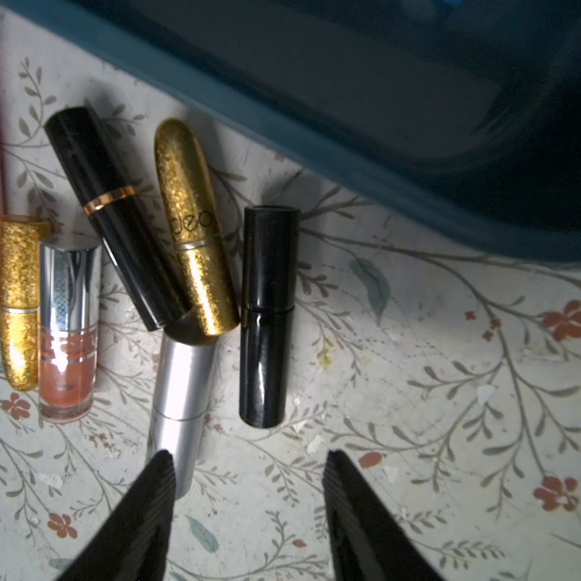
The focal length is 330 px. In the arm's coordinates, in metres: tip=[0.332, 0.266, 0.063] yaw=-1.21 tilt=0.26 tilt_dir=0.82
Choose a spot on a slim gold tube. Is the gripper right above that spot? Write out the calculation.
Slim gold tube: pixel (186, 188)
Where the gripper would land: (266, 402)
Offset right in the picture ≈ -0.028 m
Offset up in the picture ≈ 0.075 m
Picture right, in the arm's axes = (cos(yaw), sin(yaw)) = (cos(-1.21), sin(-1.21)) = (0.353, -0.936)
Picture up, in the arm's axes = (-sin(yaw), cos(yaw)) = (0.936, 0.353)
Move = offset right · picture right + offset up · picture up = -0.028 · (0.353, -0.936) + 0.075 · (0.936, 0.353) = (0.060, 0.053) m
New position = tip + move = (0.332, 0.266) + (0.060, 0.053) = (0.392, 0.319) m
Distance to move = √(0.060² + 0.053²) = 0.080 m
Lined up (within 0.02 m)? 0.080 ≥ 0.02, so no
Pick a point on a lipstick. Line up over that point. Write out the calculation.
Lipstick: pixel (270, 222)
Where the gripper would land: (266, 402)
Offset right in the picture ≈ 0.001 m
Offset up in the picture ≈ 0.065 m
Picture right, in the arm's axes = (cos(yaw), sin(yaw)) = (cos(-1.21), sin(-1.21)) = (0.353, -0.936)
Picture up, in the arm's axes = (-sin(yaw), cos(yaw)) = (0.936, 0.353)
Move = offset right · picture right + offset up · picture up = 0.001 · (0.353, -0.936) + 0.065 · (0.936, 0.353) = (0.061, 0.022) m
New position = tip + move = (0.332, 0.266) + (0.061, 0.022) = (0.393, 0.288) m
Distance to move = √(0.061² + 0.022²) = 0.065 m
Already lined up (within 0.02 m)? 0.065 ≥ 0.02, so no
